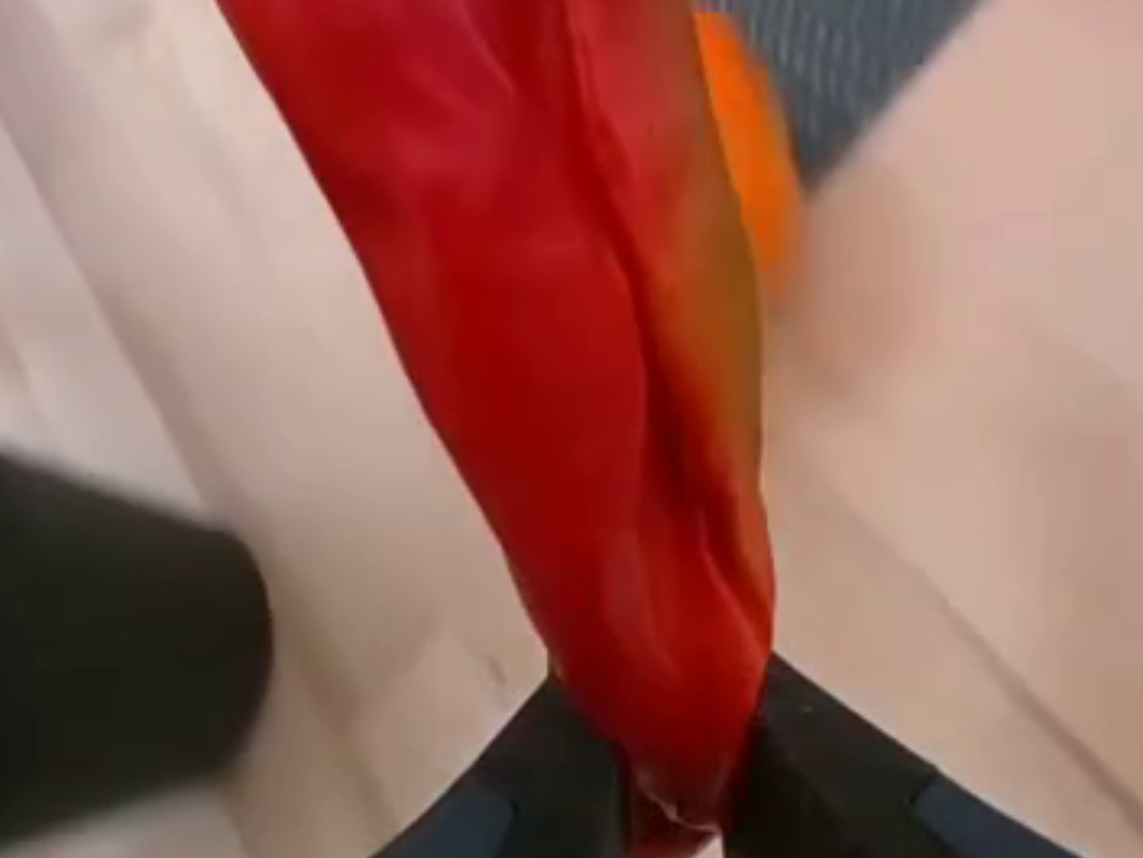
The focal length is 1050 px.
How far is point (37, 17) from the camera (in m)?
0.413
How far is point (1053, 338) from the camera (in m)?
0.189
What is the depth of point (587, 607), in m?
0.080
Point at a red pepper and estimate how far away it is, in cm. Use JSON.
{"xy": [467, 37], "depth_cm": 6.6}
